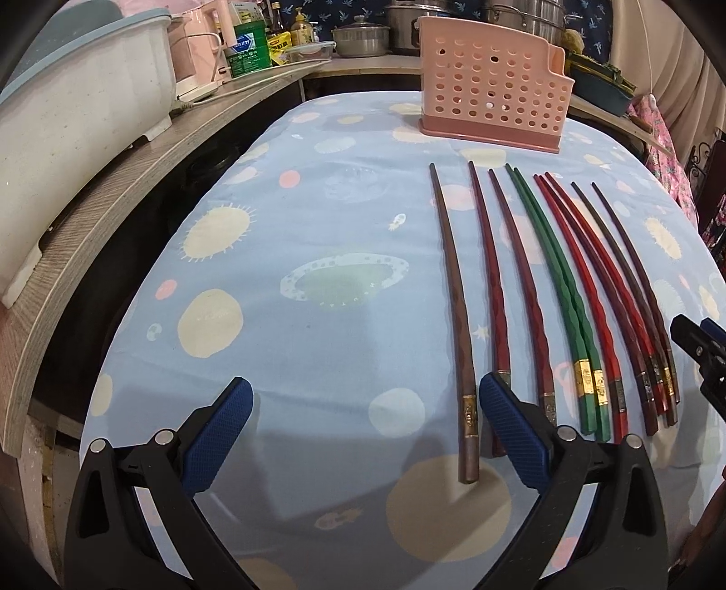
I'd like the distance from the camera to the spot at pixel (556, 125).
Answer: The camera's distance to the spot at pixel (556, 125) comes out to 23.3 cm.
Could you check which is nearer to the camera, the counter @ (219, 106) or the spot at pixel (280, 347)?
Answer: Between the spot at pixel (280, 347) and the counter @ (219, 106), the nearer to the camera turns out to be the spot at pixel (280, 347).
Depth order question: does the spot at pixel (358, 449) come after the spot at pixel (464, 306) going away from the camera? Answer yes or no.
Answer: no
Please determine whether the spot at pixel (228, 473) is closer to the camera than the spot at pixel (350, 298). Answer yes or no.
Answer: yes
What's the z-distance of the spot at pixel (241, 443) from the camera?
Answer: The range from the camera to the spot at pixel (241, 443) is 11.0 cm.
Compute the norm of the vector from the spot at pixel (280, 347) to the spot at pixel (556, 125).
Answer: The actual distance between the spot at pixel (280, 347) and the spot at pixel (556, 125) is close to 37.7 cm.
